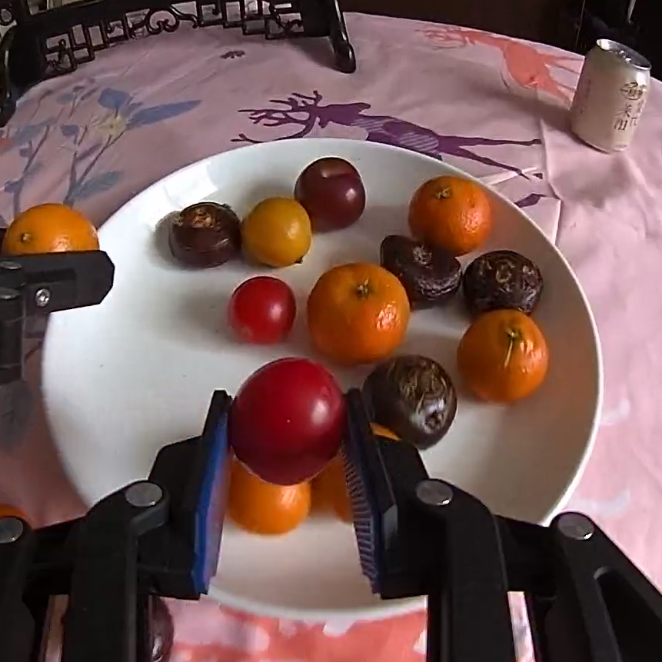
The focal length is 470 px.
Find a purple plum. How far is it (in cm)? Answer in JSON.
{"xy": [330, 193], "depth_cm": 24.6}
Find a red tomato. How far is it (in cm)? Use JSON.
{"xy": [287, 418], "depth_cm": 10.5}
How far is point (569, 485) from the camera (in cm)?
14.3
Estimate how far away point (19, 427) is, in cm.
20.3
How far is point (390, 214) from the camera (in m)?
0.271
